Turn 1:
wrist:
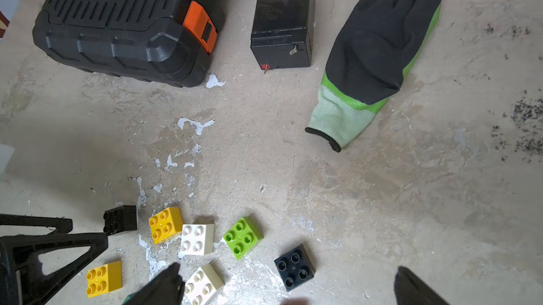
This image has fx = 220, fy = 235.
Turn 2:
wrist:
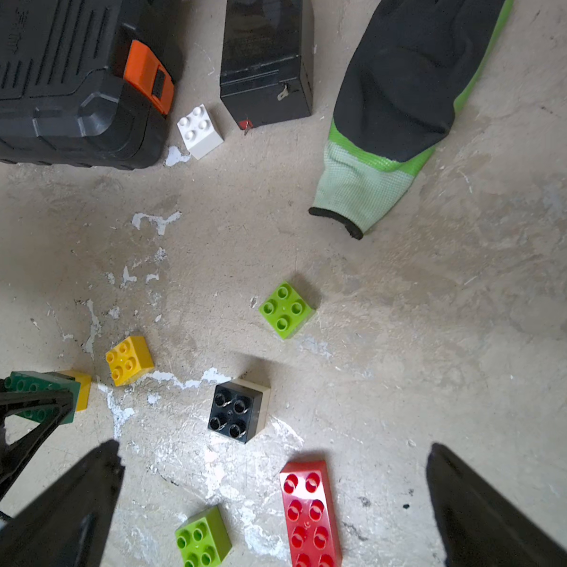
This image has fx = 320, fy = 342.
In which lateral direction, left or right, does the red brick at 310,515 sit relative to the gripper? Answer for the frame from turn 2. Right
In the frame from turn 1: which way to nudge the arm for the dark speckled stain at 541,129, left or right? Right
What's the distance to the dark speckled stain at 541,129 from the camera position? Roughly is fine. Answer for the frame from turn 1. 22 cm
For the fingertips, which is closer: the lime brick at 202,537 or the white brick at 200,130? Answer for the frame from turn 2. The lime brick
